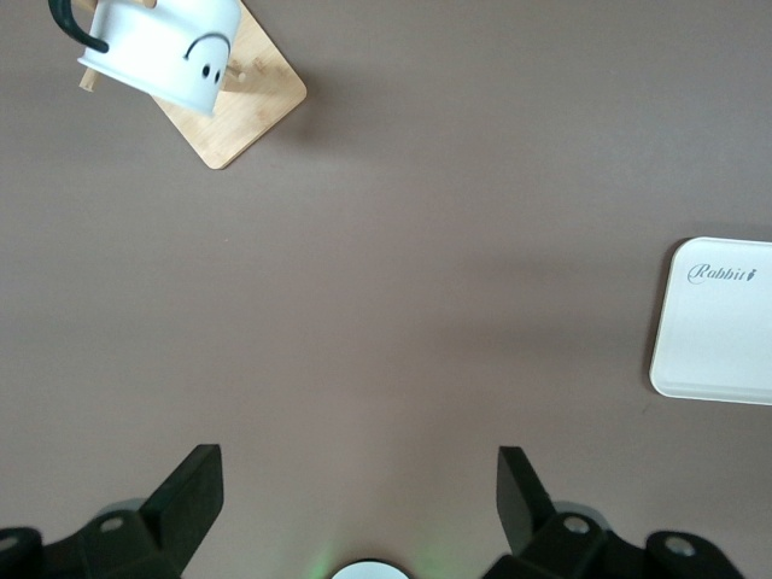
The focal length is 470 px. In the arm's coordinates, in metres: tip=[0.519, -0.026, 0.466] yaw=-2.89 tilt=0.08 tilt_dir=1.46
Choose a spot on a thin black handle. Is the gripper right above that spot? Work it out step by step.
Thin black handle: at (89, 39)
Where the gripper would land: (392, 283)
Error right in the image ≈ -0.188 m
Error up in the image ≈ 0.206 m
Image right, in the arm's axes = (cos(yaw), sin(yaw)) = (cos(-2.89), sin(-2.89)) = (-0.969, -0.249)
Image up, in the arm's axes = (-sin(yaw), cos(yaw)) = (0.249, -0.969)
Move = error right × image right + error up × image up = -0.188 × (-0.969, -0.249) + 0.206 × (0.249, -0.969) = (0.233, -0.153) m
Goal = tip + move = (0.519, -0.026) + (0.233, -0.153) = (0.752, -0.179) m
Length of the move = √(0.233² + (-0.153)²) = 0.279 m
Lined up (within 0.02 m)? 0.279 ≥ 0.02, so no
